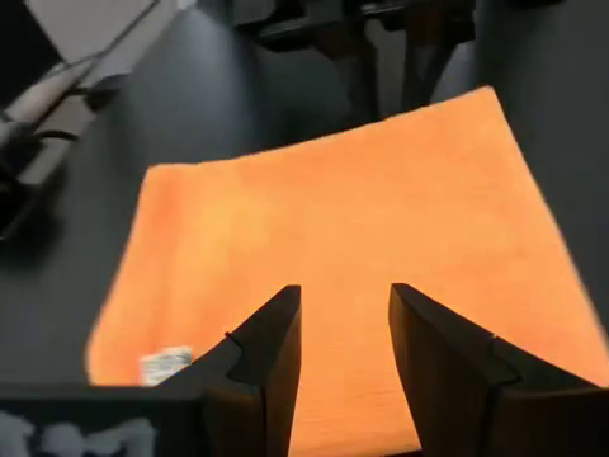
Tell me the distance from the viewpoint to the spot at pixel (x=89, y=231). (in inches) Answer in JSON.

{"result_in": 9.9}

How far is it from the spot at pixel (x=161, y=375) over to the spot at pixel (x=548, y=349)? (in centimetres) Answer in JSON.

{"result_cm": 15.7}

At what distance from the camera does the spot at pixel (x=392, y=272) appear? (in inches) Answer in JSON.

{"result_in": 7.5}

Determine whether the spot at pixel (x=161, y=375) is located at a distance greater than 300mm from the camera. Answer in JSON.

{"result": false}

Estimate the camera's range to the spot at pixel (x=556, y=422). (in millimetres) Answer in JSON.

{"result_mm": 46}

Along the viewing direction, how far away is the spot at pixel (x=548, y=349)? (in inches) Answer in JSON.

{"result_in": 6.1}

